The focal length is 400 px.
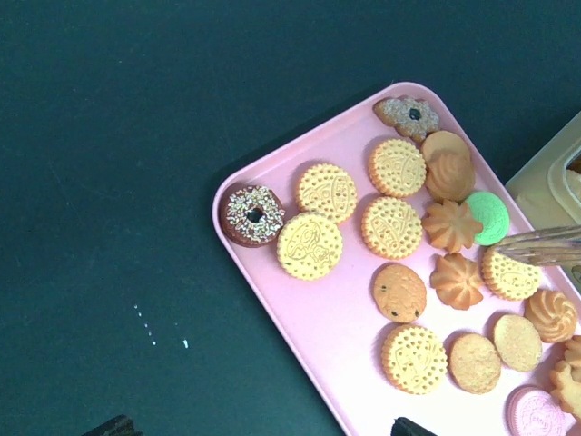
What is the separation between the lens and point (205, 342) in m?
0.26

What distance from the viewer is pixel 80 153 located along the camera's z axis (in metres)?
0.27

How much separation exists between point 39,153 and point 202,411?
8.08 inches

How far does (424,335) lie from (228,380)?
14.1 cm

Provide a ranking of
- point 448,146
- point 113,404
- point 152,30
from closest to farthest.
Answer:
point 113,404 → point 152,30 → point 448,146

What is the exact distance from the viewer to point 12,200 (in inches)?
9.79

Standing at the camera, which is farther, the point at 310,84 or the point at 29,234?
the point at 310,84

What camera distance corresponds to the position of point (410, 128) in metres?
0.32

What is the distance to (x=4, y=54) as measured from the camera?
0.882 feet

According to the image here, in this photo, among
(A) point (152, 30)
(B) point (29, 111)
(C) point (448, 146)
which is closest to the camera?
(B) point (29, 111)

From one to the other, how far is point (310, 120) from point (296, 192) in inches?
2.60

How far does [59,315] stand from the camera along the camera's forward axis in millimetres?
241

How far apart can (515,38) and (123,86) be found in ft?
1.20

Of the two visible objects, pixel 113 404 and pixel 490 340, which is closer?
pixel 113 404

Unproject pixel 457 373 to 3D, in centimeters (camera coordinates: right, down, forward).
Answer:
(12.0, 11.2, 29.2)

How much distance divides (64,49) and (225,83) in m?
0.12

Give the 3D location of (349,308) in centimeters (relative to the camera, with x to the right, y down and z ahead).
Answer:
(4.2, 6.5, 28.8)

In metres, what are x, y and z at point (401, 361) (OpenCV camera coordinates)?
(0.076, 0.100, 0.278)

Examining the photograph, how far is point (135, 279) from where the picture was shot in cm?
25.7

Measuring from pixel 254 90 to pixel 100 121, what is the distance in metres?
0.12

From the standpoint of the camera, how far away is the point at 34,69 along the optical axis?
0.27 metres

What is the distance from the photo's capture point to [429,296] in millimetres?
305

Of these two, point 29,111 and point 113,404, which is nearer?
point 113,404
